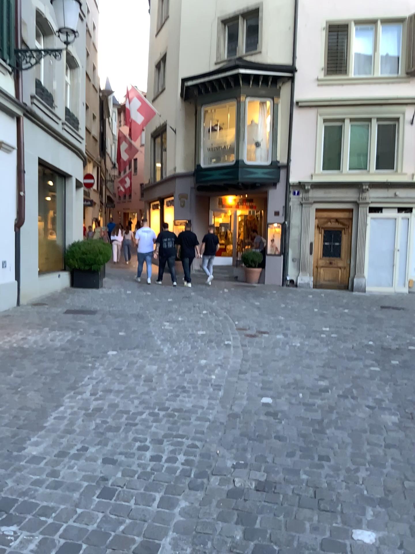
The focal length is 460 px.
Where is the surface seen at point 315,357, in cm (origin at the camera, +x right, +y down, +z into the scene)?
(115, 91, 489)

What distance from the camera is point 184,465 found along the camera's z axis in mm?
2568

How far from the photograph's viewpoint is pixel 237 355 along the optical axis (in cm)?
498

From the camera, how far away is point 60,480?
2369 millimetres

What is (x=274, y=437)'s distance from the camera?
294 cm

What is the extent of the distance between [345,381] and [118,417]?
204cm

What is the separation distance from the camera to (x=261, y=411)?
3.38 m

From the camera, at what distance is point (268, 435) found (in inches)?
117

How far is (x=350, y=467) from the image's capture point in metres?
2.57

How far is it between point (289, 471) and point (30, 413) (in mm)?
1798

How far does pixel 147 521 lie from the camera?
207 cm

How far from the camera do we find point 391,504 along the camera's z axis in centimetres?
222

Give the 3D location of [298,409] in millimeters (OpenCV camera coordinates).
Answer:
(679, 1021, 3426)

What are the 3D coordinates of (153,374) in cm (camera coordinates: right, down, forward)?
(-48, 93, 418)

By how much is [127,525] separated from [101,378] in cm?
202

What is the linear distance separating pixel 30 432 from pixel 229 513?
4.65 ft
